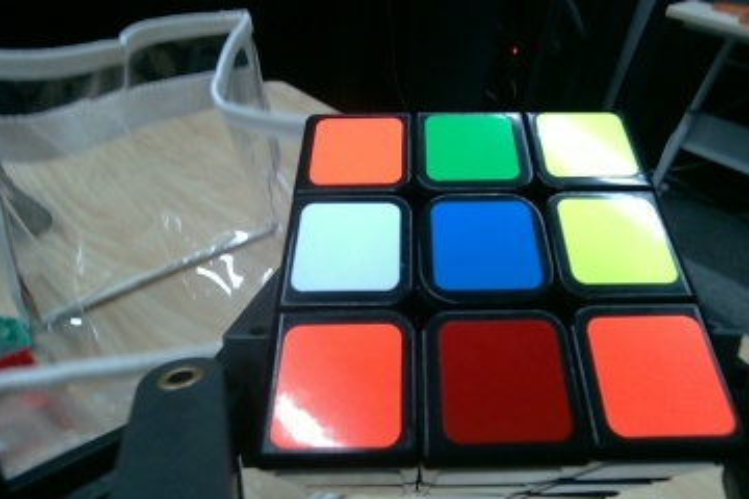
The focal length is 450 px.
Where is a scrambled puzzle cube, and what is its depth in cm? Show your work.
Pixel: (492, 281)
Endpoints: (275, 302), (693, 302)
Span in pixels = 693 - 275 = 418 px
Actual span ≈ 6.4 cm
Depth = focal length * actual span / span in pixels = 450 * 6.4 / 418 = 6.9 cm
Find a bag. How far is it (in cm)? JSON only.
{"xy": [115, 169], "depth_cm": 49.7}
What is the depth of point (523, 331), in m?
0.066
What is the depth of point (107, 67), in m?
0.237
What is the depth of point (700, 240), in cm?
176.0
